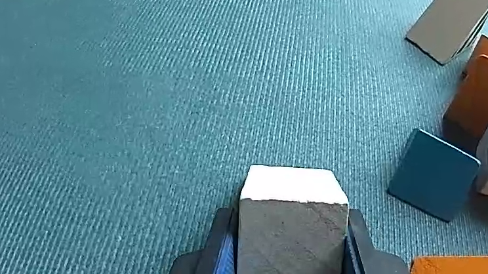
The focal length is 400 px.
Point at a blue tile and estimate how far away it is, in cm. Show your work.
Location: (433, 177)
Edge pixels: (418, 208), (449, 143)
Size in pixels = √((449 − 418)² + (208 − 143)²) = 72 px
Real size ≈ 2.7 cm
Distance from the camera = focal length × real size ÷ size in pixels = 400 × 2.7 ÷ 72 = 15.0 cm
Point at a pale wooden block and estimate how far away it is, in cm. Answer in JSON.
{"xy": [290, 210], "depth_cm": 10.4}
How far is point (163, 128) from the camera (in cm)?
15.6
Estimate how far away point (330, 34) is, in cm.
21.3
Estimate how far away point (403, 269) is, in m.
0.089
